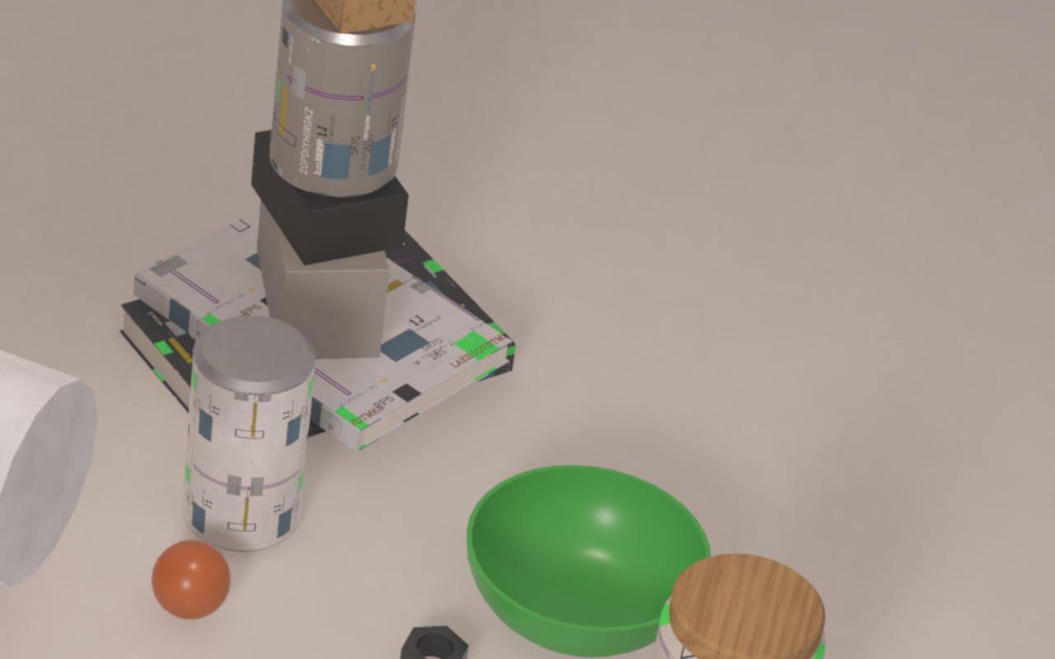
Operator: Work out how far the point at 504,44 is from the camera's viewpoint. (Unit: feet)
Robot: 7.3 feet.
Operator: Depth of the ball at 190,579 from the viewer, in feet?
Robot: 5.6 feet.
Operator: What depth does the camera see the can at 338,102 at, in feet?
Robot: 5.9 feet.
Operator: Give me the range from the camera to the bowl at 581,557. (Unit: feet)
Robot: 6.0 feet.
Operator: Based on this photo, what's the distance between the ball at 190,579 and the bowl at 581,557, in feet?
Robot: 0.8 feet.
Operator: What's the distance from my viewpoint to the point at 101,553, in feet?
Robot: 5.8 feet.
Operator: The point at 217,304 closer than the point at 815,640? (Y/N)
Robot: N.
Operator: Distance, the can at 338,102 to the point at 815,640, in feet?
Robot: 1.4 feet.
